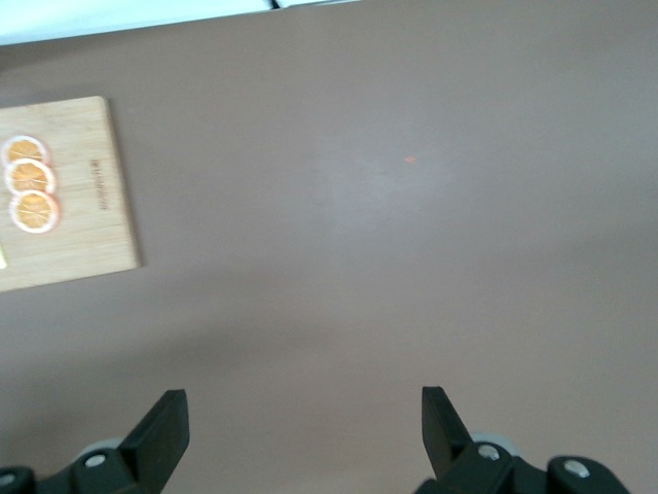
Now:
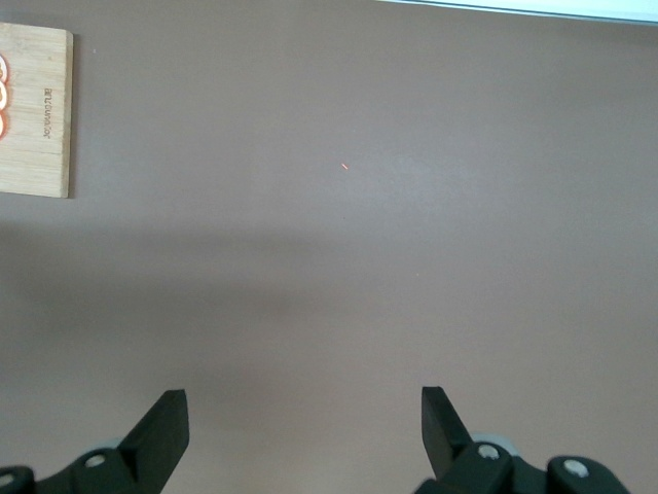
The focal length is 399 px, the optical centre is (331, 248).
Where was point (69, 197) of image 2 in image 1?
[142, 265]
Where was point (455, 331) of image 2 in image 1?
[551, 287]
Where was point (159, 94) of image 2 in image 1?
[210, 136]
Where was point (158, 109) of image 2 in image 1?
[212, 151]
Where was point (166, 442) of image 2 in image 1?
on the gripper
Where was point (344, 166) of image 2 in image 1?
[409, 159]
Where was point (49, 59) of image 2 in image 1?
[89, 129]
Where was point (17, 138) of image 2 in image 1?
[74, 219]
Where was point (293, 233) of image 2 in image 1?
[377, 237]
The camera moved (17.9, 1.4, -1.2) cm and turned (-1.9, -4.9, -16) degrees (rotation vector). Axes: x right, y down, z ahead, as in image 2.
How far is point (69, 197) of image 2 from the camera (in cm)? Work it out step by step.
In image 1: (142, 265)
Lens distortion: small
Without the rotation = (142, 265) rotated by (1.9, 4.9, 16) degrees = (186, 205)
Disparity in x = 186 − 69 = 117 px
Pixels from centre = 186 − 331 = -145 px
Depth = (focal length × move right − pixels from centre × move ahead) ÷ disparity = (399 × 17.9 − (-145) × (-1.2)) ÷ 117 = (7142.1 − 174) ÷ 117 = 6968.1 ÷ 117 = 59.6 cm
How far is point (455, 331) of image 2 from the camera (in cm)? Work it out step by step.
In image 1: (551, 287)
Lens distortion: small
Without the rotation = (551, 287) rotated by (1.9, 4.9, 16) degrees = (577, 342)
Disparity in x = 577 − 455 = 122 px
Pixels from centre = 577 − 331 = 246 px
Depth = (focal length × move right − pixels from centre × move ahead) ÷ disparity = (399 × 17.9 − 246 × (-1.2)) ÷ 122 = (7142.1 − (-295.2)) ÷ 122 = 7437.3 ÷ 122 = 61.0 cm
